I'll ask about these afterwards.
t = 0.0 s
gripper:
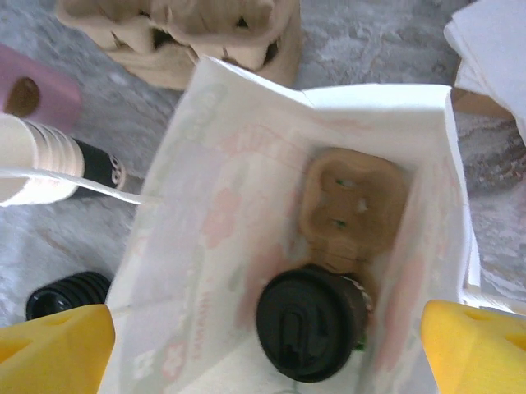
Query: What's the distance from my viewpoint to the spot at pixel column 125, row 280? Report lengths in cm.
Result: Approx. 16.8 centimeters
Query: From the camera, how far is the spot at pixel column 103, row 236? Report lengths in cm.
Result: Approx. 46.6 centimeters
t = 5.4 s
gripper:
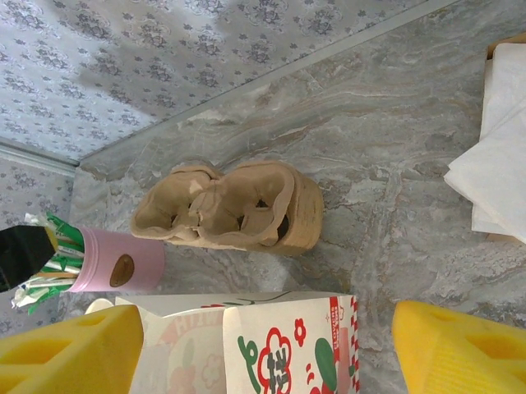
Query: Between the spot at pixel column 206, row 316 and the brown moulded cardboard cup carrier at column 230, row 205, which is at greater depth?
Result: The brown moulded cardboard cup carrier at column 230, row 205
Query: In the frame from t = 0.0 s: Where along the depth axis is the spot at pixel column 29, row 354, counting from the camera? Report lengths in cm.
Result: Approx. 6.4 centimeters
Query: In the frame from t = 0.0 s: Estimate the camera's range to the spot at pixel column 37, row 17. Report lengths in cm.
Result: Approx. 51.2 centimeters
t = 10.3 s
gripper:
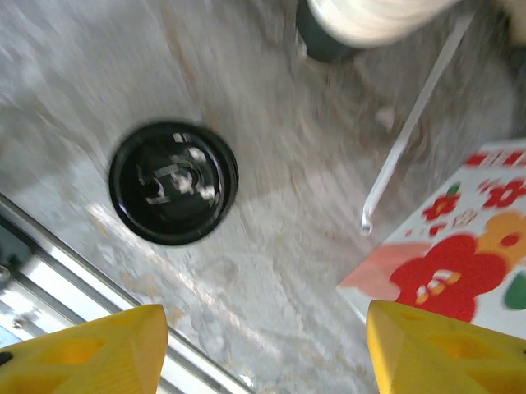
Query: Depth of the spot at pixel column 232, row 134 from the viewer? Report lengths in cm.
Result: Approx. 29.8 centimeters
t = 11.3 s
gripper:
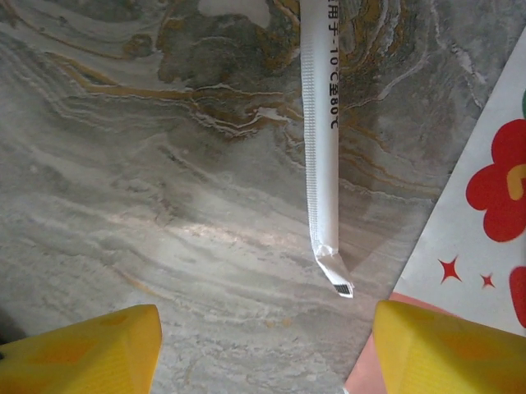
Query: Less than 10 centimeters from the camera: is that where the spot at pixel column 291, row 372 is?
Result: No
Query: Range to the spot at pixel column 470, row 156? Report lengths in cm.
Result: Approx. 11.3 centimeters
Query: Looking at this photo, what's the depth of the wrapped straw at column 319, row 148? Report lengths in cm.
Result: Approx. 11.1 centimeters
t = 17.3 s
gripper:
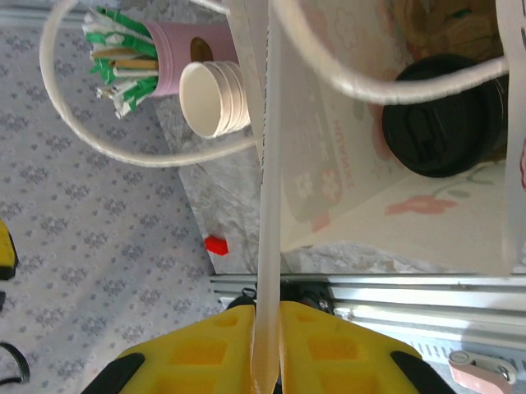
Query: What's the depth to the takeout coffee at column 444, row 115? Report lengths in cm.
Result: Approx. 22.2 centimeters
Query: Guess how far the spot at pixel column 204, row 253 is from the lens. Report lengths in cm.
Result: Approx. 88.0 centimeters
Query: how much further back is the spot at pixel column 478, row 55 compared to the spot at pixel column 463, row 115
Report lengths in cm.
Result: Approx. 5.8 centimeters
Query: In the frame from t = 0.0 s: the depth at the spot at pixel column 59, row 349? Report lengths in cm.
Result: Approx. 7.2 centimeters
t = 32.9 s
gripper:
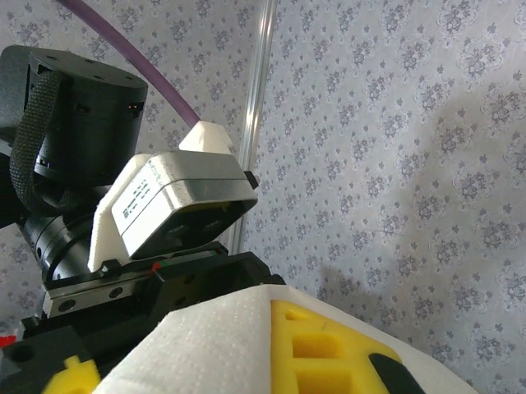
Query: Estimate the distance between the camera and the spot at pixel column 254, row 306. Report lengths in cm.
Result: Approx. 8.3 centimeters
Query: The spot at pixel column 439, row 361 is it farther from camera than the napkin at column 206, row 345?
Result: Yes
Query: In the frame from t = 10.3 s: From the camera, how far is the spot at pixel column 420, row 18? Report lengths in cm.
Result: Approx. 16.6 centimeters
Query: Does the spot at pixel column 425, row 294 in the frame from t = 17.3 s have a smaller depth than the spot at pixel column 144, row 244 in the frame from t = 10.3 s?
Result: No
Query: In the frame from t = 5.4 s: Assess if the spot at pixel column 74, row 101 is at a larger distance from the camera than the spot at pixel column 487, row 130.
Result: Yes
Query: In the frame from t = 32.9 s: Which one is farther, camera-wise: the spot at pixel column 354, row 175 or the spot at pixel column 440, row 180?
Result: The spot at pixel column 354, row 175
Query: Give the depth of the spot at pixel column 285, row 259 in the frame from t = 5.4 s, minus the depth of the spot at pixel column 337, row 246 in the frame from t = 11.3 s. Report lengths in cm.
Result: 35.1 centimeters
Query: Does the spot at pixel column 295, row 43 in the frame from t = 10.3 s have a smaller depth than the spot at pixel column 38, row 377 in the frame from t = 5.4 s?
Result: No
